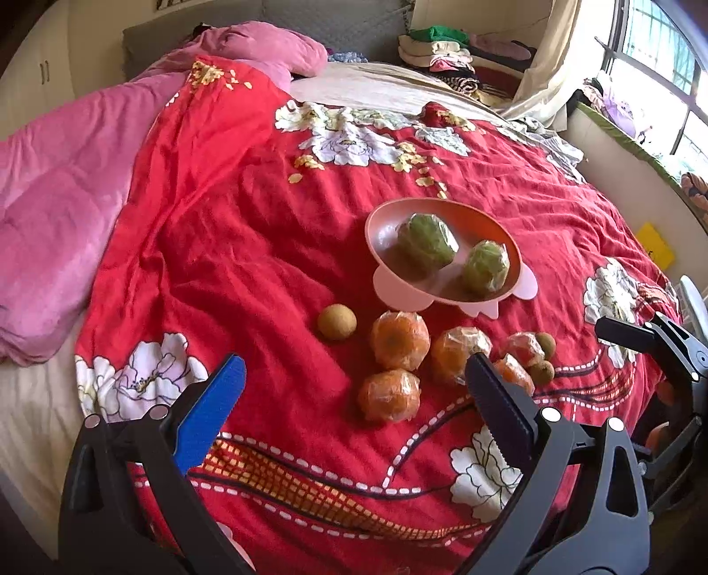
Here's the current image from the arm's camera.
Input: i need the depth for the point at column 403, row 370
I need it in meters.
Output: The range from the camera to the point at column 403, row 370 is 0.16 m.
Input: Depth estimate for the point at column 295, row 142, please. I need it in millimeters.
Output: From where the picture was taken, the point at column 295, row 142 is about 367 mm away.
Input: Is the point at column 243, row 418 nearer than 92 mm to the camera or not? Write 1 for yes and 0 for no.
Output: 0
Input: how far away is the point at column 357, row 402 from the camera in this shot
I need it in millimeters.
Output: The point at column 357, row 402 is at a depth of 158 mm.
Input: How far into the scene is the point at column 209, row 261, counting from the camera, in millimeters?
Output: In camera coordinates, the point at column 209, row 261 has a depth of 214 mm.
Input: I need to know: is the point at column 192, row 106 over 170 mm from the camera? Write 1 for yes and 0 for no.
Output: 1
